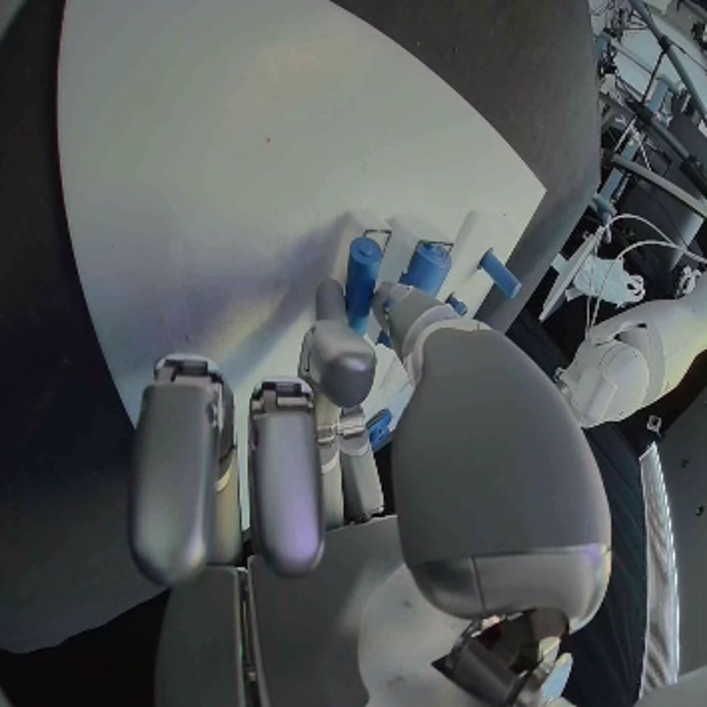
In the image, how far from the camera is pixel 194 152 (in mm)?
68

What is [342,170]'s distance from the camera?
10.4cm

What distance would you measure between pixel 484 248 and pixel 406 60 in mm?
180

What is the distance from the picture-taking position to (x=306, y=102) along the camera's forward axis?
0.078 metres

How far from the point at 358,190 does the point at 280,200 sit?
0.037m

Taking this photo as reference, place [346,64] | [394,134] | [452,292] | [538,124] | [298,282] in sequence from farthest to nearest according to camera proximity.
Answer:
1. [452,292]
2. [538,124]
3. [298,282]
4. [394,134]
5. [346,64]

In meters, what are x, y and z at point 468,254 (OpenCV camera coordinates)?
(0.100, -0.071, 0.218)

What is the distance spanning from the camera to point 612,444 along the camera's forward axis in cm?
161.1

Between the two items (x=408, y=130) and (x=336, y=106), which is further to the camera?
(x=408, y=130)

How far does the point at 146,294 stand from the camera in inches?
3.28

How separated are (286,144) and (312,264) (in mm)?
50

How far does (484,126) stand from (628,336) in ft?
1.099

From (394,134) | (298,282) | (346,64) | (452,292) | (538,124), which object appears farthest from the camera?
(452,292)

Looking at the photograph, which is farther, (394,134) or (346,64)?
(394,134)

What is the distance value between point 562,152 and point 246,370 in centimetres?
34.8

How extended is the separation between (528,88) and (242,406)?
251mm

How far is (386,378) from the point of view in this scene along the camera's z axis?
0.292 metres

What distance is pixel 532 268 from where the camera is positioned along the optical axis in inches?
17.31

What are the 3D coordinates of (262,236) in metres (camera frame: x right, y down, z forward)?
(-0.037, -0.037, 0.102)

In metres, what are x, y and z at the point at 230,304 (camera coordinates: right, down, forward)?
(-0.054, -0.017, 0.112)

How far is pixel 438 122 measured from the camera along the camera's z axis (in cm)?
11.3

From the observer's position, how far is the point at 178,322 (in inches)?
3.90
